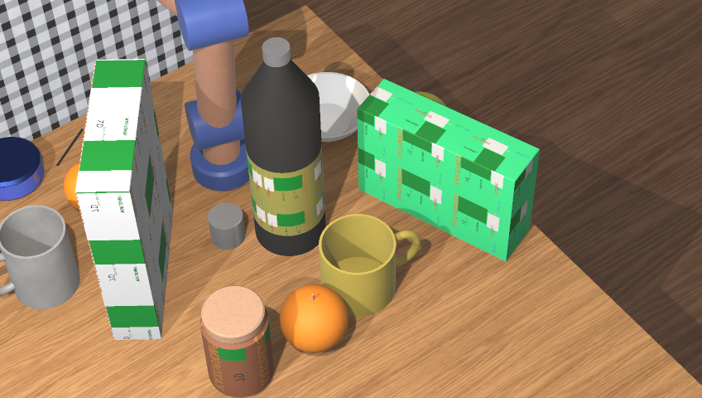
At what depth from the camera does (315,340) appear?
157.6cm

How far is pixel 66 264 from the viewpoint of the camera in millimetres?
1639

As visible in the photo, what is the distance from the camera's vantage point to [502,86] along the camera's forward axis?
3.077 metres

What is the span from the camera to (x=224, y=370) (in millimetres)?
1540

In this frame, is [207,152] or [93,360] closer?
[93,360]

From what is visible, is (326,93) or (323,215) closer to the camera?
(323,215)

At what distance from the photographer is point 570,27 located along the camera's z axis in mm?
3194

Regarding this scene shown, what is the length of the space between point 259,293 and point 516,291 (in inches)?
12.10

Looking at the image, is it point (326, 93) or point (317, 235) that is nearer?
point (317, 235)

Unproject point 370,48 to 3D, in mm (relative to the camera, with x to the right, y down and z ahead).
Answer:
(44, -340, 3162)

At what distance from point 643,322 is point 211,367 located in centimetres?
132.3

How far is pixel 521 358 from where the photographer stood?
1.613 m

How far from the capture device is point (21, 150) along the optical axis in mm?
1786

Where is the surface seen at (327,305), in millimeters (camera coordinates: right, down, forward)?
(-27, 120, 1579)

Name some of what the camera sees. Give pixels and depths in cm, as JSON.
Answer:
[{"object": "cylinder", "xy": [226, 225], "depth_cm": 169.5}, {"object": "mug", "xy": [361, 254], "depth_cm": 170.2}]

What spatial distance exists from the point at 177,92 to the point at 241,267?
31.5 cm

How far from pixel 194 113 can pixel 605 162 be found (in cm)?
142.4

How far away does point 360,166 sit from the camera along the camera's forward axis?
5.717ft
